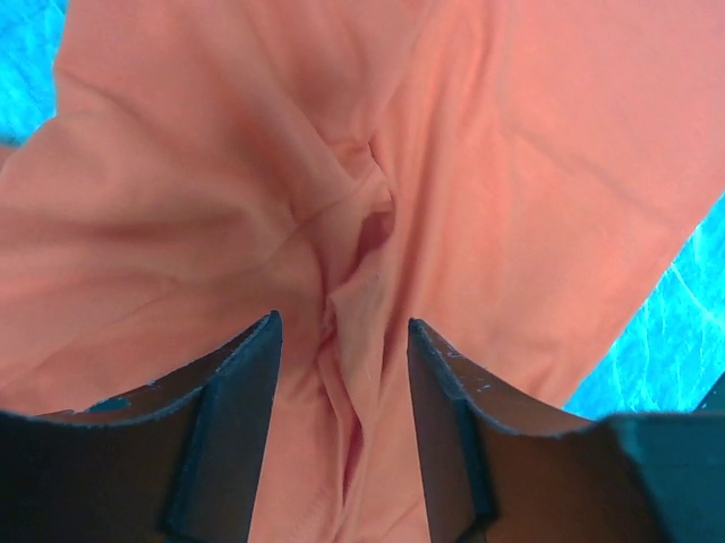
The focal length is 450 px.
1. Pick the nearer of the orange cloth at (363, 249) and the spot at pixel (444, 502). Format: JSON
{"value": "spot at pixel (444, 502)"}
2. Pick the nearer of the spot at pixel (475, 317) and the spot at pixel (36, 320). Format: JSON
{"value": "spot at pixel (36, 320)"}
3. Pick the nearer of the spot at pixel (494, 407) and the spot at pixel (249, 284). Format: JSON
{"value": "spot at pixel (494, 407)"}
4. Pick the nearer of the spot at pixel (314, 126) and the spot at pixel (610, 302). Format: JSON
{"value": "spot at pixel (314, 126)"}
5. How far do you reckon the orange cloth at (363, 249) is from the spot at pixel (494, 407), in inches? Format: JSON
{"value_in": 4.7}
